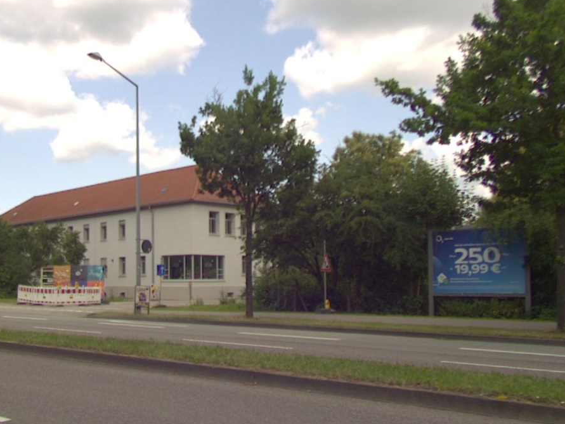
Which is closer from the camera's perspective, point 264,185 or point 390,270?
point 264,185

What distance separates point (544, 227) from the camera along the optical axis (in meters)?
24.6

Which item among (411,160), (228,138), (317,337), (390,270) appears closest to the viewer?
(317,337)

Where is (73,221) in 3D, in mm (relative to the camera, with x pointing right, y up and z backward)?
(-21968, -924, -64304)

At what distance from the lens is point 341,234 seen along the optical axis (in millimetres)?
28483

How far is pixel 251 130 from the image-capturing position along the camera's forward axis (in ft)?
72.7

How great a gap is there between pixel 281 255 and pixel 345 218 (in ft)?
16.3

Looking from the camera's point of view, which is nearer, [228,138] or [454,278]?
[228,138]

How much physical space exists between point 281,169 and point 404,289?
424 inches

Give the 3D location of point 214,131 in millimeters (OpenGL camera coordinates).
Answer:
(-2436, 2771, -22702)

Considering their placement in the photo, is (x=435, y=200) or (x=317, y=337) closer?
(x=317, y=337)

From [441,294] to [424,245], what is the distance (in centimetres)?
227

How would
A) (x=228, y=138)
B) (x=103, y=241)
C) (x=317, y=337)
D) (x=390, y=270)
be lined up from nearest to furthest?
(x=317, y=337) < (x=228, y=138) < (x=390, y=270) < (x=103, y=241)

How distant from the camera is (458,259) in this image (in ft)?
90.7

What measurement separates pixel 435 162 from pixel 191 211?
29011mm

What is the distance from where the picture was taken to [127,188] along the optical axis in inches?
2599

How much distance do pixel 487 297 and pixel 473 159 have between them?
967 cm

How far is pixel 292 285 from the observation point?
114 ft

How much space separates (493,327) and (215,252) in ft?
123

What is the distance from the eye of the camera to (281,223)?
29.2 metres

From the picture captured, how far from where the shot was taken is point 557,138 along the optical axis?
18.1 m

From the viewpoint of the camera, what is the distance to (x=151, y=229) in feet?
185

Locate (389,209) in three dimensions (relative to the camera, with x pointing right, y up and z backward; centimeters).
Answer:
(453, 10, -2909)
